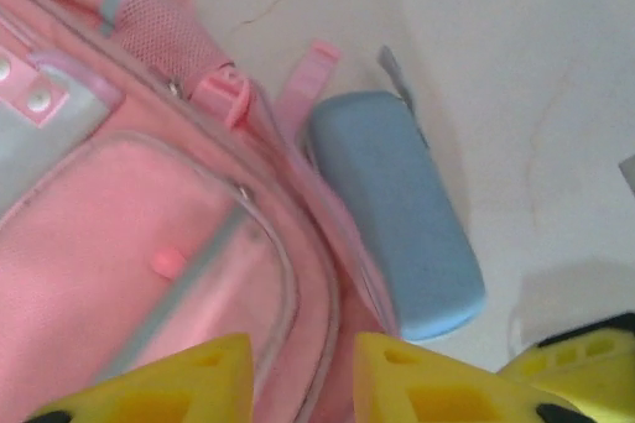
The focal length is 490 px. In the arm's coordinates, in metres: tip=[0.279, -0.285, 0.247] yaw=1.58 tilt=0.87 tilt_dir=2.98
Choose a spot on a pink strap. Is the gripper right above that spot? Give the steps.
Pink strap: pixel (308, 79)
Where the gripper would land: (230, 378)
Gap right in the image ~ 0.051 m
Gap up in the image ~ 0.219 m
Image right, in the arm's axes = (cos(yaw), sin(yaw)) = (cos(1.58), sin(1.58)) = (-0.009, 1.000)
Image up, in the arm's axes = (-sin(yaw), cos(yaw)) = (-1.000, -0.009)
Move = gap right * image right + gap up * image up = 0.051 * (-0.009, 1.000) + 0.219 * (-1.000, -0.009) = (-0.219, 0.049) m
New position = tip + move = (0.279, -0.285) + (-0.219, 0.049) = (0.060, -0.236) m
Length of the move = sqrt((-0.219)**2 + 0.049**2) = 0.224 m
Lined up (within 0.02 m)? 0.224 >= 0.02, so no
